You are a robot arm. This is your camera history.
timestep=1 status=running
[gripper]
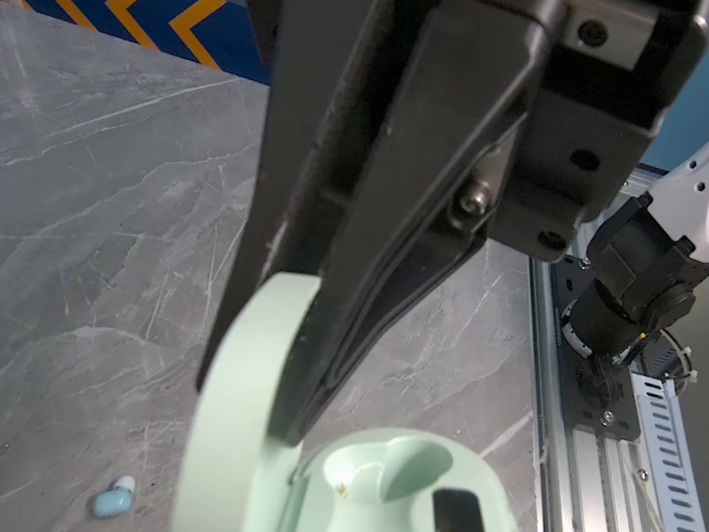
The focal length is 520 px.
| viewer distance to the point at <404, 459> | 0.10 m |
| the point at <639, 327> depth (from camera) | 0.43 m |
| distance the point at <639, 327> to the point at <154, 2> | 0.67 m |
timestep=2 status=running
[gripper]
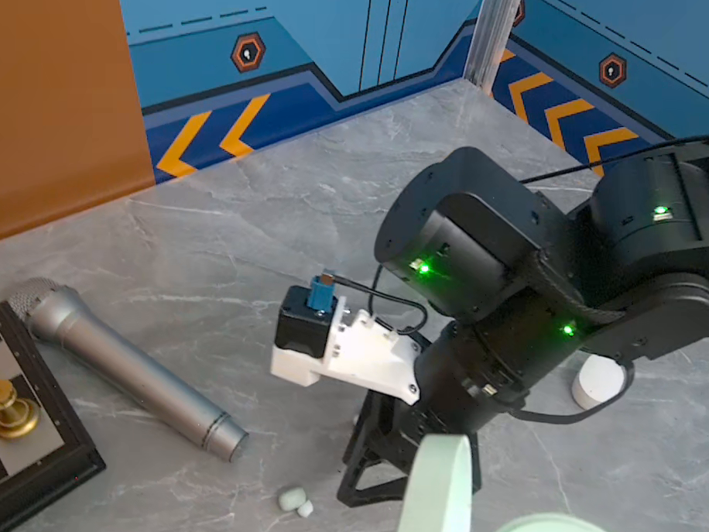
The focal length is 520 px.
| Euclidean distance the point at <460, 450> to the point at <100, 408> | 0.43 m |
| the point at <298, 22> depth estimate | 0.66 m |
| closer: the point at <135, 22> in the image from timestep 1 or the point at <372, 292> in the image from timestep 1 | the point at <372, 292> in the image from timestep 1 |
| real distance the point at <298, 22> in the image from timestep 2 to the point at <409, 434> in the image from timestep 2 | 0.53 m |
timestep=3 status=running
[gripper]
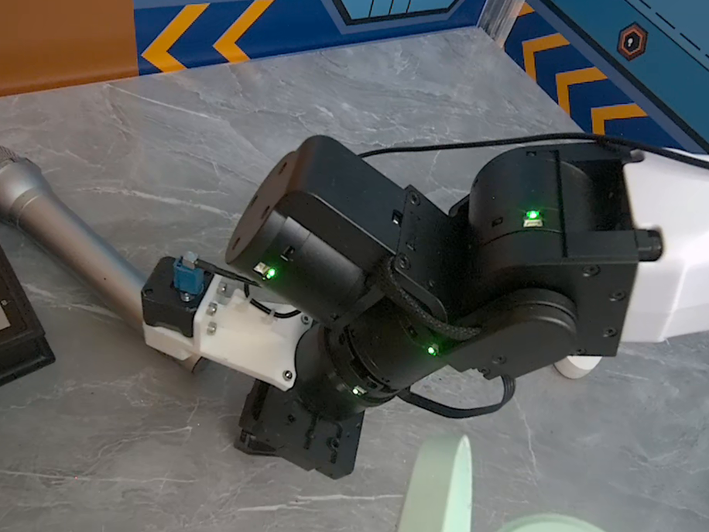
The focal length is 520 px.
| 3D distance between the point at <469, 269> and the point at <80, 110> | 0.46 m |
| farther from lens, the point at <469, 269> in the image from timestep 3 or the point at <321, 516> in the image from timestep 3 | the point at <321, 516> in the image from timestep 3 |
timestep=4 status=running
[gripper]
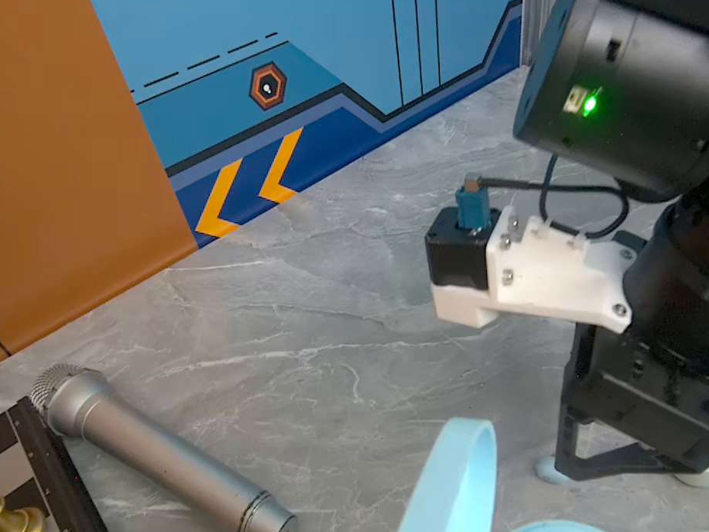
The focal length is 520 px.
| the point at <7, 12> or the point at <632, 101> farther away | the point at <7, 12> |
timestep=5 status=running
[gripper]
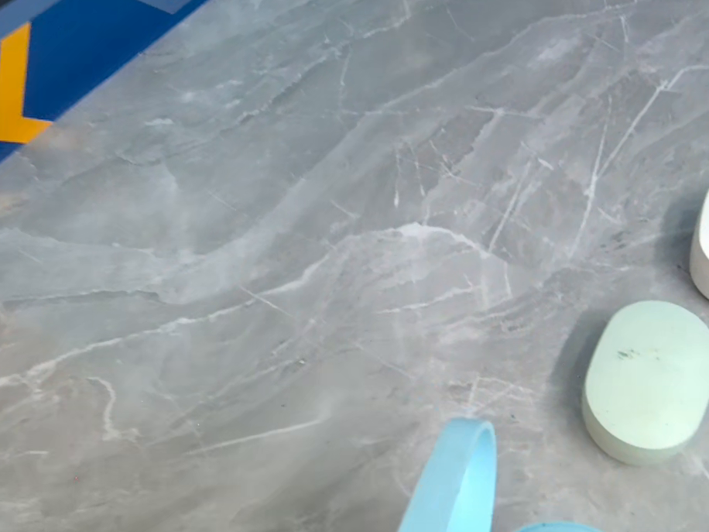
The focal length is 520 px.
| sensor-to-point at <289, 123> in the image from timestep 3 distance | 0.61 m |
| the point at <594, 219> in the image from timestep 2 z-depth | 0.26 m |
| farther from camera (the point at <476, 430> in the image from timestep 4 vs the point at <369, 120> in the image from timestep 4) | the point at <369, 120> in the image from timestep 4 |
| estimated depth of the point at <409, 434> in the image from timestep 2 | 0.29 m |
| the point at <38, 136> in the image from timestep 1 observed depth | 0.54 m |
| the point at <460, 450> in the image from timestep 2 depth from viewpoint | 0.10 m |
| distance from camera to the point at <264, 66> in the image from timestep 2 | 0.67 m |
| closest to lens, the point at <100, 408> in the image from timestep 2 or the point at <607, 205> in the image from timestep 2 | the point at <607, 205> in the image from timestep 2 |
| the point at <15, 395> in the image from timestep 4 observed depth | 0.47 m |
